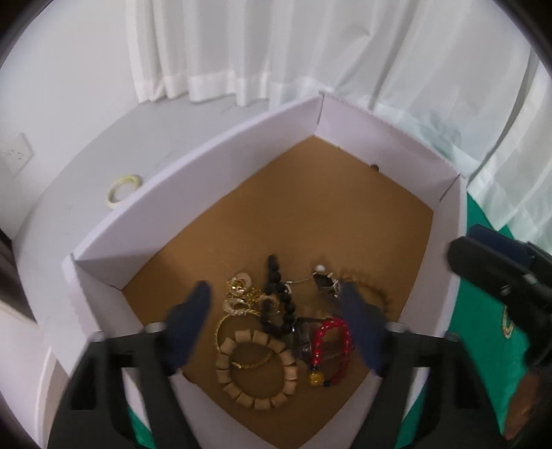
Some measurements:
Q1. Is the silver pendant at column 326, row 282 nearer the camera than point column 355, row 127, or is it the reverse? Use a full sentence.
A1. Measured from the camera, the closer of the silver pendant at column 326, row 282 and point column 355, row 127 is the silver pendant at column 326, row 282.

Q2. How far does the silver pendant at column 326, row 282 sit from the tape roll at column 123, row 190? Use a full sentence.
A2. The tape roll at column 123, row 190 and the silver pendant at column 326, row 282 sit about 38.3 cm from each other.

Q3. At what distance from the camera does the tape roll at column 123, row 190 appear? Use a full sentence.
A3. The z-distance from the camera to the tape roll at column 123, row 190 is 32.9 cm.

